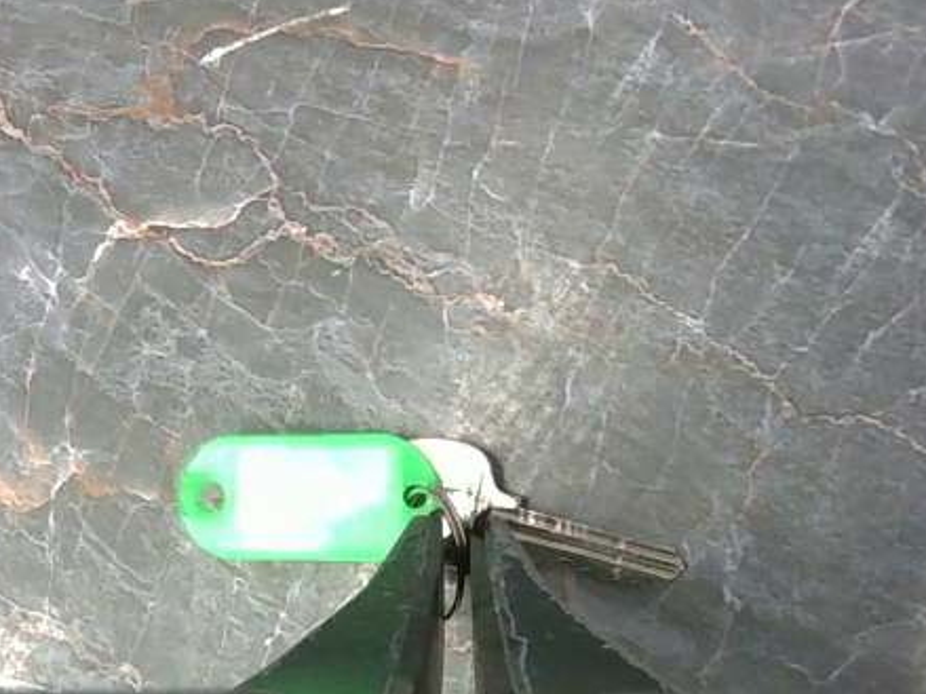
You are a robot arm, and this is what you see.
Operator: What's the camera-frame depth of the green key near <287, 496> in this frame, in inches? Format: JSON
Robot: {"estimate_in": 6.3}
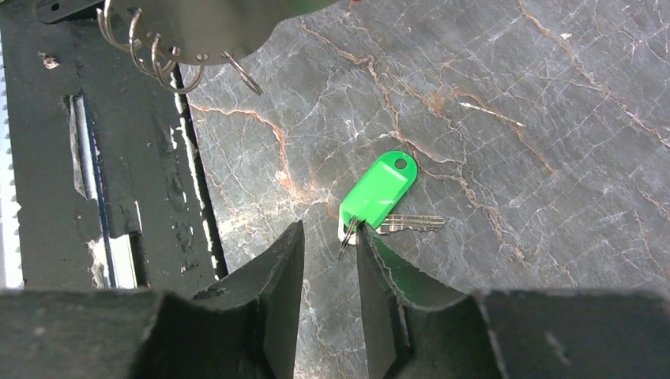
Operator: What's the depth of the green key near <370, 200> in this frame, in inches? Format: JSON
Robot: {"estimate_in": 6.7}
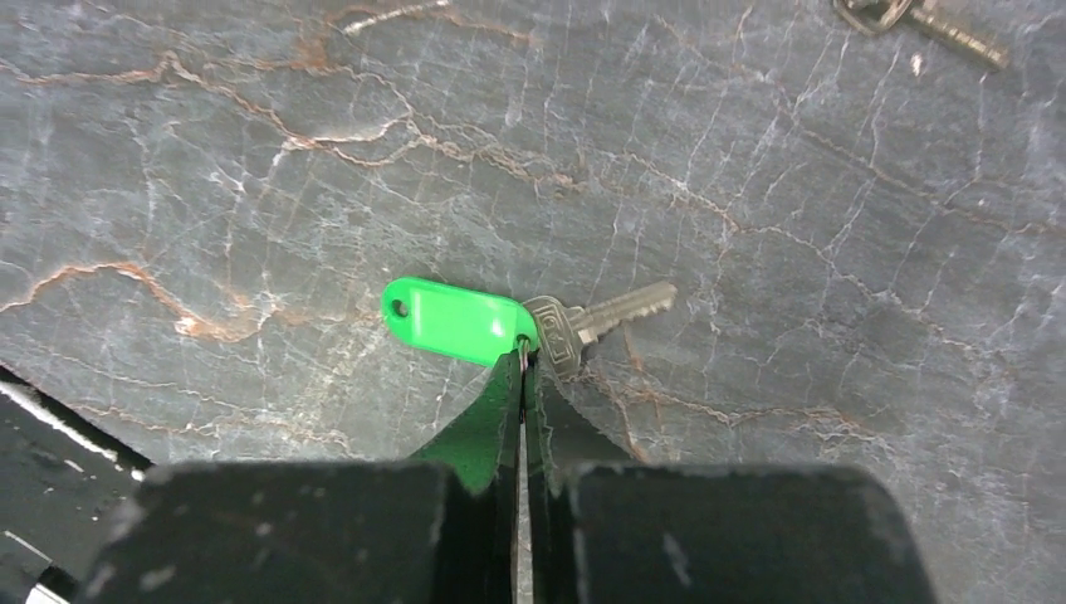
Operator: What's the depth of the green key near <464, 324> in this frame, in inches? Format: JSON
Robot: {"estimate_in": 6.1}
